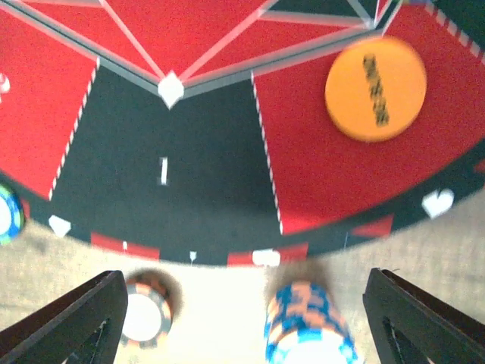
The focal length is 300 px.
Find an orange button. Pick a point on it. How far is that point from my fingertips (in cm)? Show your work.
Where the fingertips would meet: at (245, 288), depth ≈ 9.5 cm
Orange button: at (375, 89), depth ≈ 14.7 cm
Ahead = object depth − fingertip depth = 14.7 − 9.5 = 5.2 cm
Right of the fingertips ≈ 6.6 cm
Down from the fingertips ≈ -8.1 cm
Straight-line distance = √(ahead² + right² + down²) = √(5.2² + 6.6² + (-8.1)²) = 11.7 cm
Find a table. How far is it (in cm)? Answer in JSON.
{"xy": [220, 296], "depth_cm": 17.8}
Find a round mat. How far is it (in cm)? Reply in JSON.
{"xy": [213, 174], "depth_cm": 16.6}
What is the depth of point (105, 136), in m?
0.170
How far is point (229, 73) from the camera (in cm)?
15.9
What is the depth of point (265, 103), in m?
0.158
